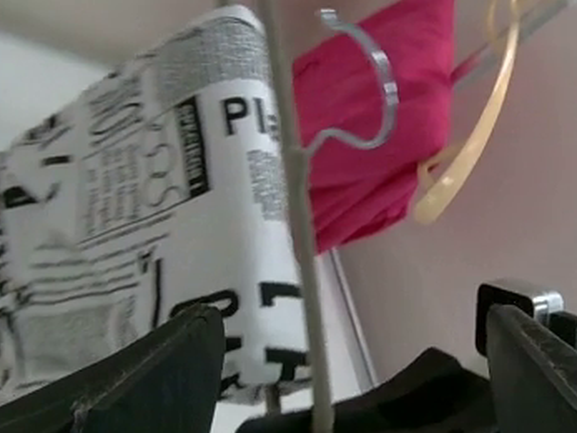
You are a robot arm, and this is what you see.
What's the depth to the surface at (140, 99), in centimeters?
38.7 cm

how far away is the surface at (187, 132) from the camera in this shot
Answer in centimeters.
35.9 cm

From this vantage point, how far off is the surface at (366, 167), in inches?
25.0 in

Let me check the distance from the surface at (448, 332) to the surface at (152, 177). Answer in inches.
22.6 in

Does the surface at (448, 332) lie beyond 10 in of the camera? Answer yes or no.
yes

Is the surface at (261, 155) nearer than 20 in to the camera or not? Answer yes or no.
yes

